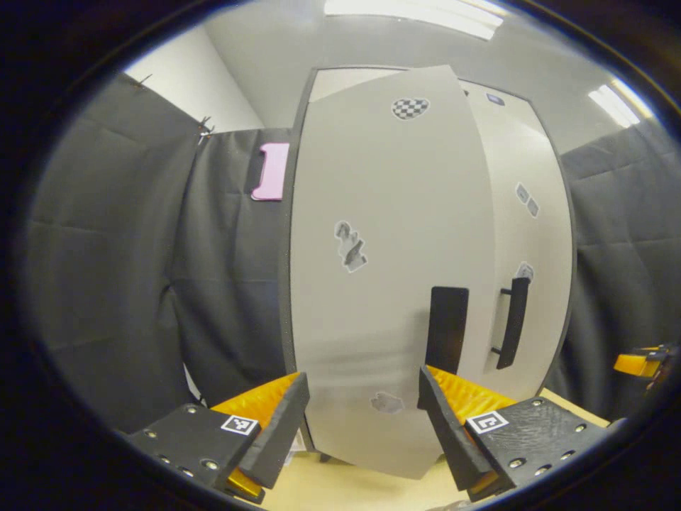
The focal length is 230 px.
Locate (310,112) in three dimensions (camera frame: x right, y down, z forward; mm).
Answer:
(-62, -304, 344)

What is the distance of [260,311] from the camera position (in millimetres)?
886

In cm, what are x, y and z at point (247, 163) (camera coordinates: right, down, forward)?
(-46.4, -51.3, 97.2)

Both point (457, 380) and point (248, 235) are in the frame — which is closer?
point (457, 380)

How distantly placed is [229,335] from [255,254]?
1.378 feet

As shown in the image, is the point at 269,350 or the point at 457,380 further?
the point at 269,350

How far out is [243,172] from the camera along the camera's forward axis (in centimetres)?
96.5

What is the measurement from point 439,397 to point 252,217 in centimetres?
100.2

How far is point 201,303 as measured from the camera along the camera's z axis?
33.32 inches

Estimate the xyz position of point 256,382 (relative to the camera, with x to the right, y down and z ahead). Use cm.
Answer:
(-39.8, 65.3, 83.3)

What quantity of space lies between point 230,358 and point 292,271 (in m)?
0.82

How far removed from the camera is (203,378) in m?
0.78

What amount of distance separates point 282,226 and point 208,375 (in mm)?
984

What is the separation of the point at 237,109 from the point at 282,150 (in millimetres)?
1389

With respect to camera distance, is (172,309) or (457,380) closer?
(457,380)

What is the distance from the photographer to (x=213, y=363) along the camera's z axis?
0.81 m

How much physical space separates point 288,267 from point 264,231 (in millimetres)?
663

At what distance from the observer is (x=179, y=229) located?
872 millimetres

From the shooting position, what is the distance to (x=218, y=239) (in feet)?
2.97

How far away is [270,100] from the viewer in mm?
1815

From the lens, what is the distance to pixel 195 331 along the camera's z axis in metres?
0.82
